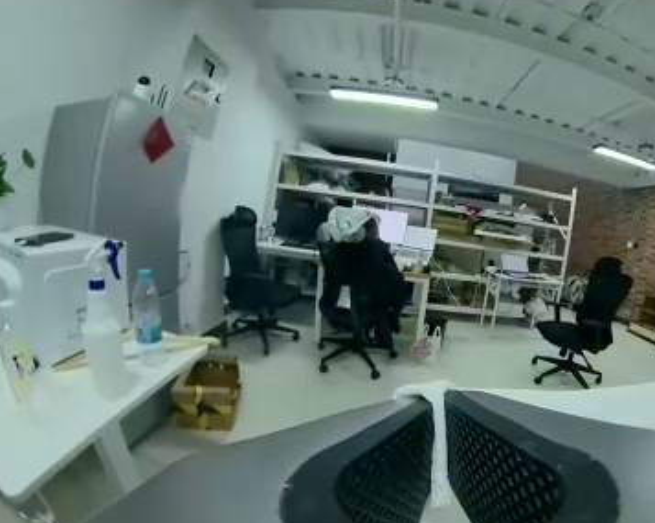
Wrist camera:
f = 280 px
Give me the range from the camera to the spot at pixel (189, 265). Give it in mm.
Around 2046 mm
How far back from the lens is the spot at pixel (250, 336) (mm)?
Around 2522 mm
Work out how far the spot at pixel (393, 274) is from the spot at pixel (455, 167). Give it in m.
Around 4.156 m
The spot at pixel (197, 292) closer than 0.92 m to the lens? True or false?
False
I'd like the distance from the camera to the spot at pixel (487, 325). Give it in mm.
Around 2954 mm
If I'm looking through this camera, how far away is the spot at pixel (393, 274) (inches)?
Around 74.1 in
